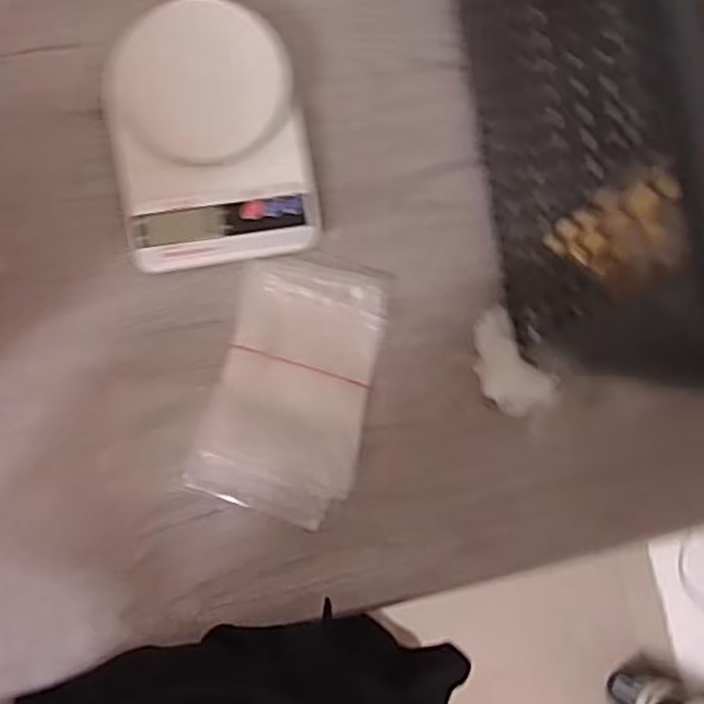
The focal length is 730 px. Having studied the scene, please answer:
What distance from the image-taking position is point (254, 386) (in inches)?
19.58

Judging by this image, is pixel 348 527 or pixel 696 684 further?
pixel 696 684

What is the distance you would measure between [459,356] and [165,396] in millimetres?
211

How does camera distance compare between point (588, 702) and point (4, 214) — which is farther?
point (588, 702)

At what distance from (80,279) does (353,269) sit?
192 millimetres

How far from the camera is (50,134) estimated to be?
1.675ft

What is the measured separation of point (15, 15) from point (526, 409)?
481 millimetres

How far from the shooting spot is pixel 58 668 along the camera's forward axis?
469mm

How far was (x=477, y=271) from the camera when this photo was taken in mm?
538

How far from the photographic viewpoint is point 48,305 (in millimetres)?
493

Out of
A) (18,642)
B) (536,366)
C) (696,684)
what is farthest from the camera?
(696,684)

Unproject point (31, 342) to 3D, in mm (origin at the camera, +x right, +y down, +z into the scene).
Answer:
(-223, -5, 489)

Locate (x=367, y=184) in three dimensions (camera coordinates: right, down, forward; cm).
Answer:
(0.9, -11.7, 52.7)

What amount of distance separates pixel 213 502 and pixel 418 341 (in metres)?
0.184

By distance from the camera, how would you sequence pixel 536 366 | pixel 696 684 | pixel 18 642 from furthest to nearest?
pixel 696 684 > pixel 536 366 > pixel 18 642

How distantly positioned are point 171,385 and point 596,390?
1.005 ft

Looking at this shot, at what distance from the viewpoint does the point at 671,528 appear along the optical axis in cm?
53.4

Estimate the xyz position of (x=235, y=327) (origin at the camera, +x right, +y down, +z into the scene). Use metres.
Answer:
(-0.084, -0.015, 0.512)

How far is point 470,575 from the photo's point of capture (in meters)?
0.520

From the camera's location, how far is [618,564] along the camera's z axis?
1.321m

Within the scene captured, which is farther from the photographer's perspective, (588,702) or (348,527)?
(588,702)

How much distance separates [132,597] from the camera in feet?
1.589

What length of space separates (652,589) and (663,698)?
180 mm
